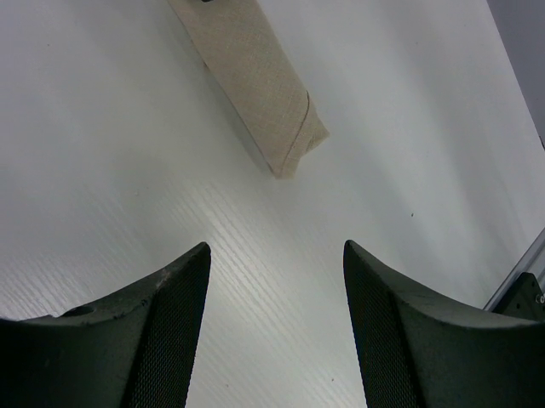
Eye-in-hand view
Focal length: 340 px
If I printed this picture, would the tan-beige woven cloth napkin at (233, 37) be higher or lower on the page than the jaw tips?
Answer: Higher.
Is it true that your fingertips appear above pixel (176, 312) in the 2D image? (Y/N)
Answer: Y.
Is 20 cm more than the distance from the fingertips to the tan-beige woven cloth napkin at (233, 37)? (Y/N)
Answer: Y.
